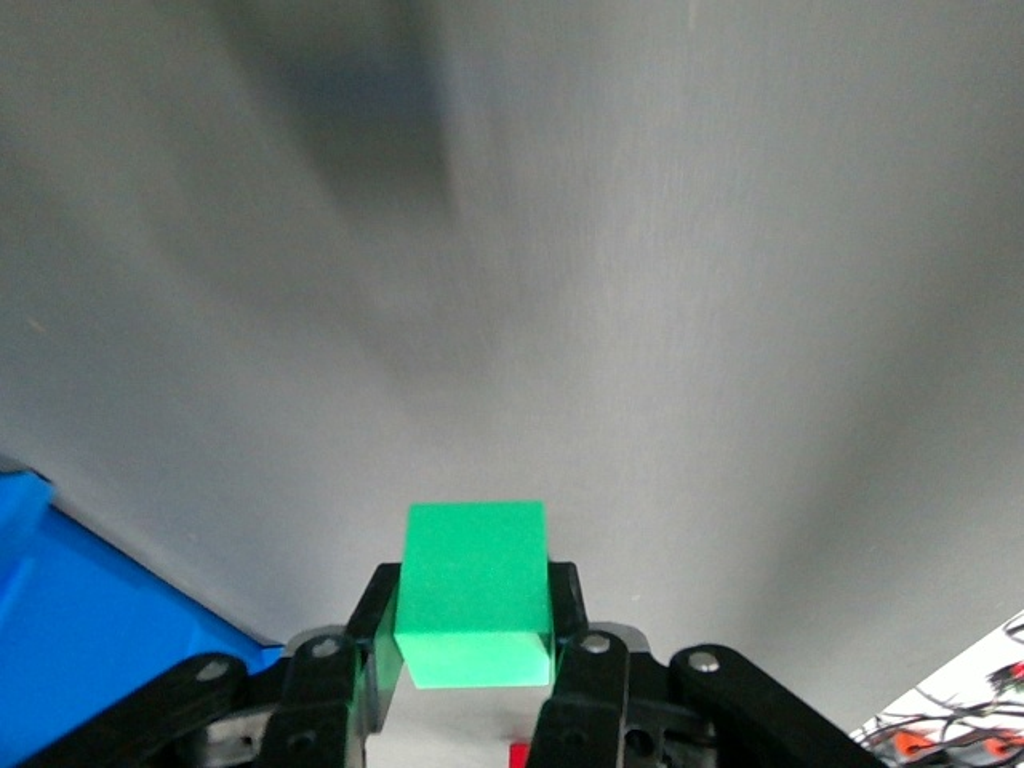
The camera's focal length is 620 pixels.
[request] Ignore everything else; how wide is the green cube at [474, 599]?
[reply] About 0.034 m across.
